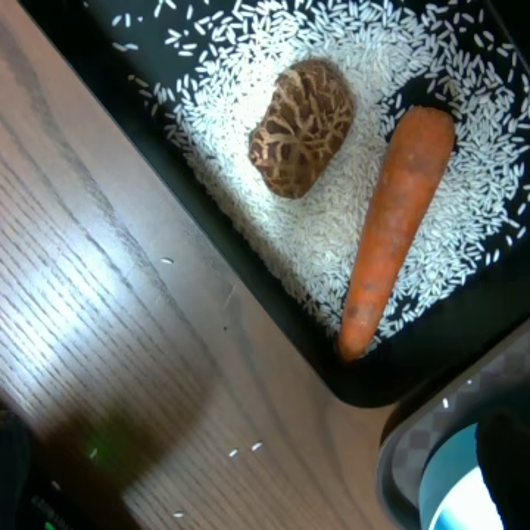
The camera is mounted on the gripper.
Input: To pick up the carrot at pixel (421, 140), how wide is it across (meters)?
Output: Approximately 0.023 meters.
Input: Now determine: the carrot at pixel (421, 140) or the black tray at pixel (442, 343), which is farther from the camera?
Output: The black tray is further away.
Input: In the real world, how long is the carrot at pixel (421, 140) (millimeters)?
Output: Estimated 132 millimeters.
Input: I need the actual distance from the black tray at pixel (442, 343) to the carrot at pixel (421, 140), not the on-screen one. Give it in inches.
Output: Roughly 4.1 inches in a straight line.
